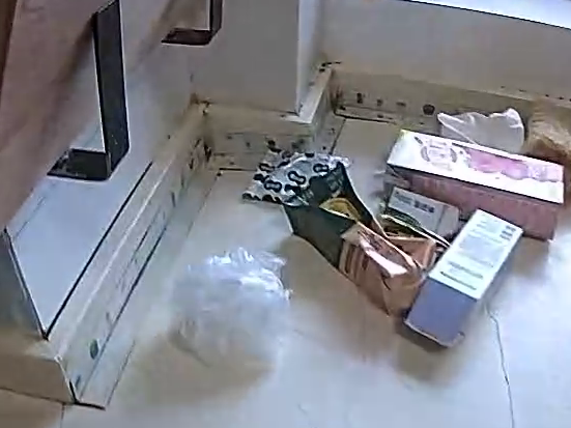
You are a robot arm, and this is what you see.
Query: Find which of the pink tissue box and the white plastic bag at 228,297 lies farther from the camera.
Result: the pink tissue box
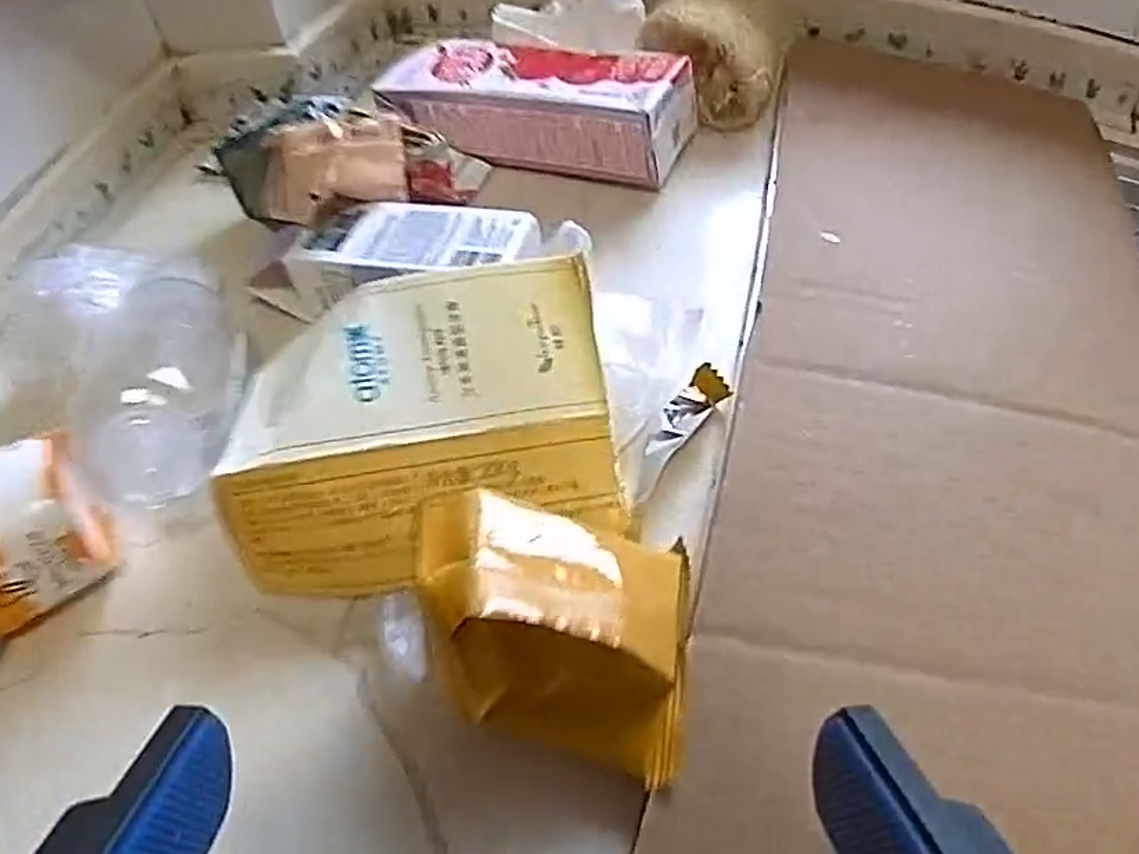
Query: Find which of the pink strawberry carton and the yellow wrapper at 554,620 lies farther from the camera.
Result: the pink strawberry carton
